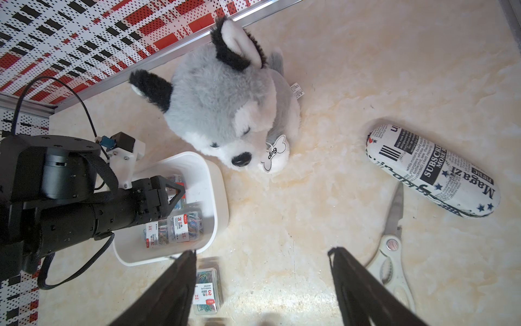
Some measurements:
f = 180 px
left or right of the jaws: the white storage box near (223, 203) Pretty sure it's left.
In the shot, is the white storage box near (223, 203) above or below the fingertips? In the shot, the white storage box near (223, 203) is above the fingertips.
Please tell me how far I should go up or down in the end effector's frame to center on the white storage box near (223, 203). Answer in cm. Move 13.0 cm down.
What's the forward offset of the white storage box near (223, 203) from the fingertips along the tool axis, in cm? I'd say 20.7 cm.
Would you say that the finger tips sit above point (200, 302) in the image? Yes.
